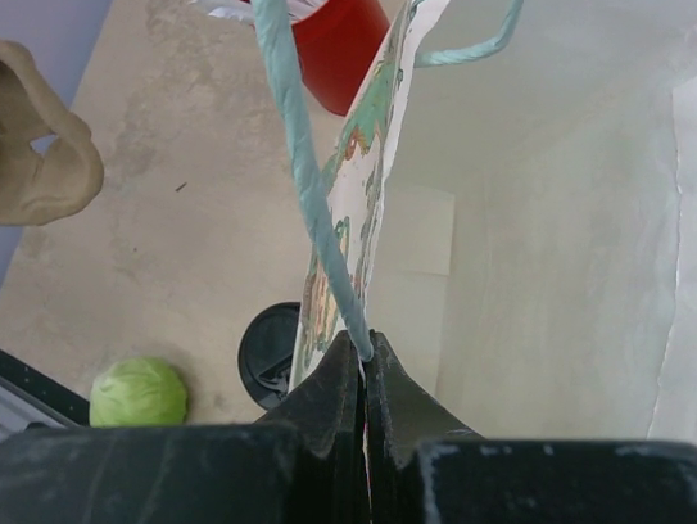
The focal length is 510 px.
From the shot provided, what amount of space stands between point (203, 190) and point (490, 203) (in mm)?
353

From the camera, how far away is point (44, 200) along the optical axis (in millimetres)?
292

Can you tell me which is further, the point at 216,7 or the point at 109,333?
the point at 109,333

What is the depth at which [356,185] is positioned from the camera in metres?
0.173

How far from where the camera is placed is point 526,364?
36.4 cm

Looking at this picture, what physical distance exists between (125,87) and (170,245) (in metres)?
0.246

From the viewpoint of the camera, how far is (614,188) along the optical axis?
326mm

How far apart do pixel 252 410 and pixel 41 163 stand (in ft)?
1.049

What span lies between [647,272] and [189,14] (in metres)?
0.631

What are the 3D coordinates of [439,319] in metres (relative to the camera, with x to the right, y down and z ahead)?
(0.080, 0.050, 0.441)

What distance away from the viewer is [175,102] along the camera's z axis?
2.143ft

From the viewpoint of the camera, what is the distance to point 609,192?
12.95 inches

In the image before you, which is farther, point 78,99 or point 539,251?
point 78,99

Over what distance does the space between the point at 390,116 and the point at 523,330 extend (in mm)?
278

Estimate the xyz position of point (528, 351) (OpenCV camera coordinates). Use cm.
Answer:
(13.3, 6.6, 36.6)

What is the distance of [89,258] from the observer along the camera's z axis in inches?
25.86

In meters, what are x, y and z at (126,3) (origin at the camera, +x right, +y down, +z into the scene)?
(-0.311, -0.362, 0.727)

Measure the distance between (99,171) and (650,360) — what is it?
338 millimetres

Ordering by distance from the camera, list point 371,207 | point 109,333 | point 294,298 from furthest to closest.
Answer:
point 109,333
point 294,298
point 371,207

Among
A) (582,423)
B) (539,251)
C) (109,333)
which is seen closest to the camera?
(582,423)

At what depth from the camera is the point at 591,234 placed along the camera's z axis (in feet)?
1.113

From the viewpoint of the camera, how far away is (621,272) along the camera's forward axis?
321mm

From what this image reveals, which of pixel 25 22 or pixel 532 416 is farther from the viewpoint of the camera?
pixel 25 22
